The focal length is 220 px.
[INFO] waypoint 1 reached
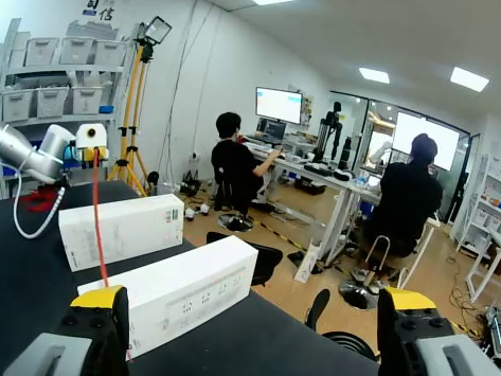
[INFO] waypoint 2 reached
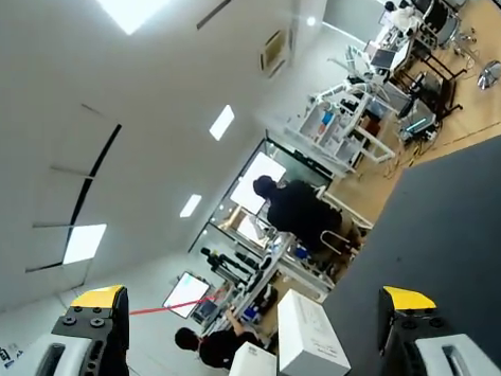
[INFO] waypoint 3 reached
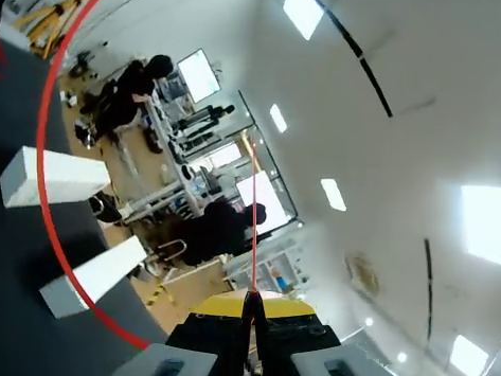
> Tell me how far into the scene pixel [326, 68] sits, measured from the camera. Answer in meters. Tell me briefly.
About 2.25 m from the camera.
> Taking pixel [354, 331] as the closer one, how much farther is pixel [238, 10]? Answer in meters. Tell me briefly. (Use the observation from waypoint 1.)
Roughly 1.31 m farther from the camera.
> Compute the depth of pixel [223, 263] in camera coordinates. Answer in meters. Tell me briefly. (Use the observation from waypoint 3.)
Roughly 5.09 m from the viewpoint.
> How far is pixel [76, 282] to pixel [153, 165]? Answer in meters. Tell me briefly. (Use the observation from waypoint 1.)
Roughly 2.52 m.
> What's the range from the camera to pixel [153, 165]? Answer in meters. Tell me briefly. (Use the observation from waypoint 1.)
About 2.62 m.
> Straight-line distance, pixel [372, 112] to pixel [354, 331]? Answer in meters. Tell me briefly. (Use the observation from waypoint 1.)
Roughly 5.40 m in a straight line.
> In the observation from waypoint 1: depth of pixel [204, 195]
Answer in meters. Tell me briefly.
2.81 m or so.
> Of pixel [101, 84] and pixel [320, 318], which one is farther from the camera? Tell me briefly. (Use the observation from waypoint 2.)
Pixel [101, 84], by depth.
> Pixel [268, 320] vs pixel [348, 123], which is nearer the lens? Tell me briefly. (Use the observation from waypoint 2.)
Looks like pixel [268, 320].
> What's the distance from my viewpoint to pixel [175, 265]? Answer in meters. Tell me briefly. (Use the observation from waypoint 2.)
It's 5.15 m away.
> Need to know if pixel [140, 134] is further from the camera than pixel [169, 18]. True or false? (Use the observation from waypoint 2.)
True
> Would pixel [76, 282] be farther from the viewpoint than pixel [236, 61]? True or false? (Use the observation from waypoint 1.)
False
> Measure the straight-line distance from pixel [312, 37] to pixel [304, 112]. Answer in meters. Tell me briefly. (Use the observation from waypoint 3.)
1.45 m
